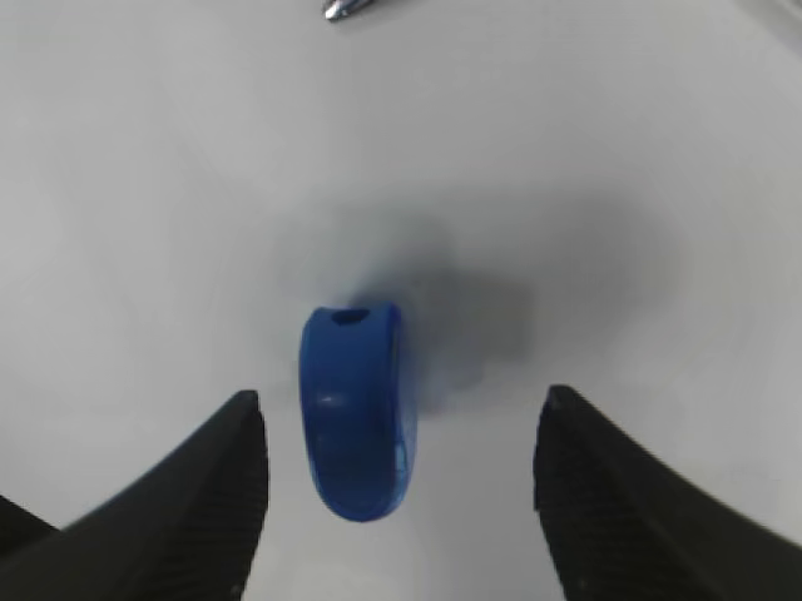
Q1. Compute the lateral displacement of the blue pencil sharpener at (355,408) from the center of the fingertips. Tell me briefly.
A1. My estimate is 0.8 cm left.

